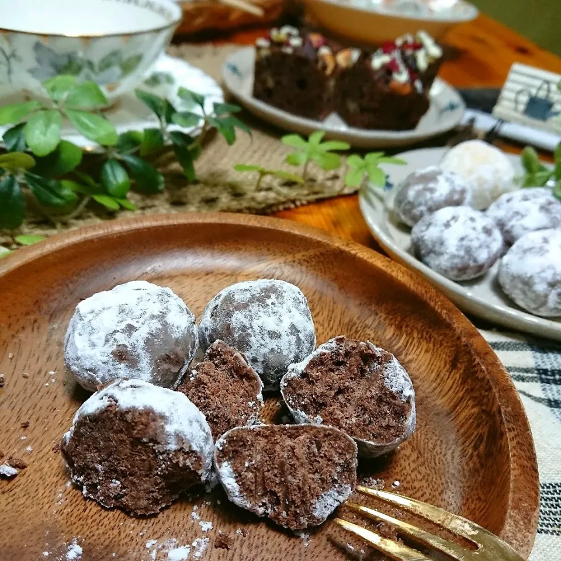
The distance from the camera to the white coconut ball is 14.2 inches.
Measured in 3D, the distance from the white coconut ball seen at (481, 170) to the dark chocolate cake seen at (137, 446) is 8.0 inches.
Looking through the camera, the dark chocolate cake seen at (137, 446) is about 9.0 inches away.
distance from point (280, 53) to point (102, 280) is roughly 7.3 inches
Looking at point (280, 53) and point (483, 370), the one further back is point (280, 53).
In camera coordinates, point (72, 158) has a depth of 12.3 inches.
Point (102, 280) lies at roughly 11.0 inches from the camera.
